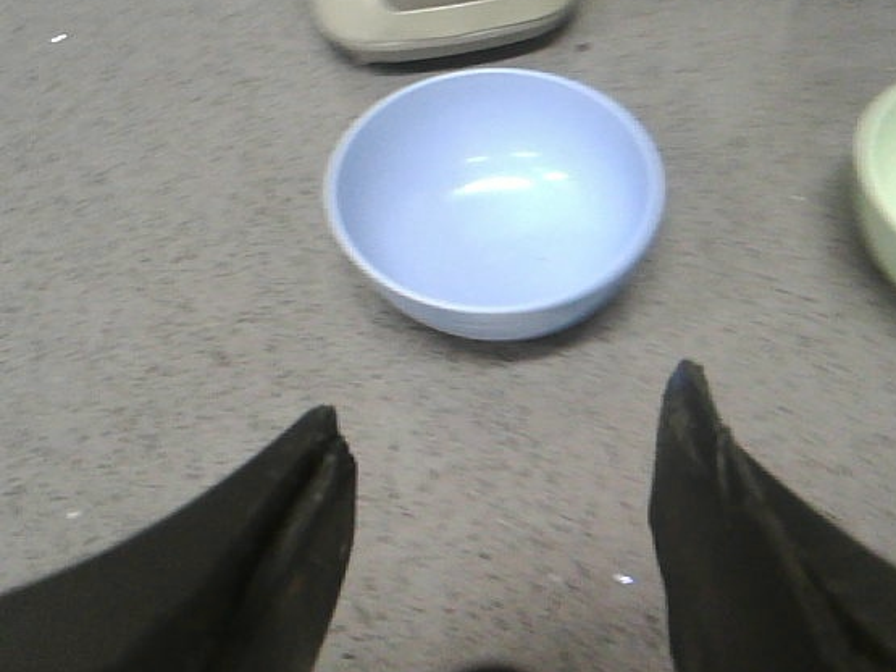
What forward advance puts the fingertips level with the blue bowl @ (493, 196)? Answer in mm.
264 millimetres from the fingertips.
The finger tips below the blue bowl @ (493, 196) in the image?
Yes.
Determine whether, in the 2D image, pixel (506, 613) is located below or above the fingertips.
Pixel (506, 613) appears below the fingertips in the 2D image.
